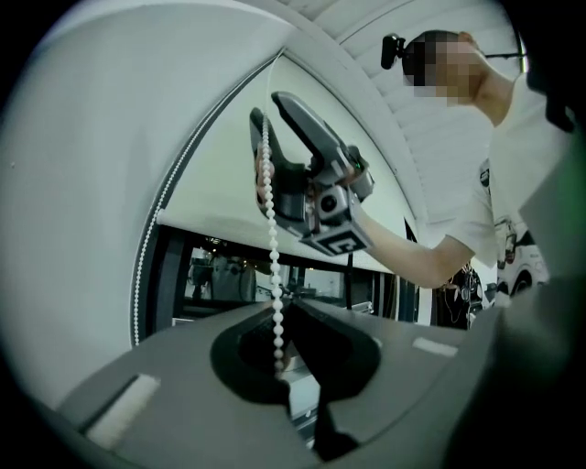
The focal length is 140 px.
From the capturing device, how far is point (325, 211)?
134 millimetres

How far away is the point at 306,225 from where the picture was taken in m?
0.145

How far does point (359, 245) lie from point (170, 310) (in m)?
0.291

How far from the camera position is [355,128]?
790 millimetres

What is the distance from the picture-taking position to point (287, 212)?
0.140 m

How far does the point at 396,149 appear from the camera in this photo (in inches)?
42.28

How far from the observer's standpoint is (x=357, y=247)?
0.148m

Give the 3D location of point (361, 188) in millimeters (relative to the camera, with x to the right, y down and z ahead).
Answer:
(76, -50, 138)

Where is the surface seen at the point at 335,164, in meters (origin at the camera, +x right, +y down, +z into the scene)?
(0.047, -0.075, 0.135)

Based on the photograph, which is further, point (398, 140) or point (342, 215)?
point (398, 140)

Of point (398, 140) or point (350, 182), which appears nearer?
point (350, 182)

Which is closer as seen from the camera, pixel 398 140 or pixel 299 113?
pixel 299 113

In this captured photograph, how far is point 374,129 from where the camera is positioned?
93.3 cm

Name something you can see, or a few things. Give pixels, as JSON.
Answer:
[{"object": "bead chain", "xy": [272, 239]}, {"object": "roller blind", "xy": [215, 179]}]

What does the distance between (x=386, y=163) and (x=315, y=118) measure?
167.2 cm

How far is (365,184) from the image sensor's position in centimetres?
13.5

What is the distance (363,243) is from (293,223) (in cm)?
7.9

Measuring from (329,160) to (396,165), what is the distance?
5.764 ft
